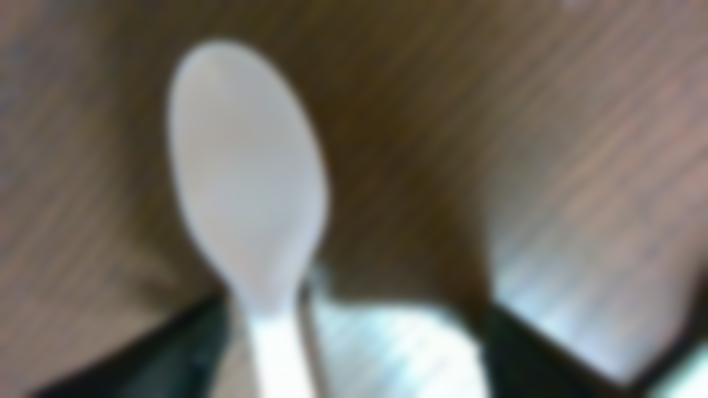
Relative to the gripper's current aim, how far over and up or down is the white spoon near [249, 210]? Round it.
2 cm left / 3 cm up
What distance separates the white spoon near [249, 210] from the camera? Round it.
9 cm
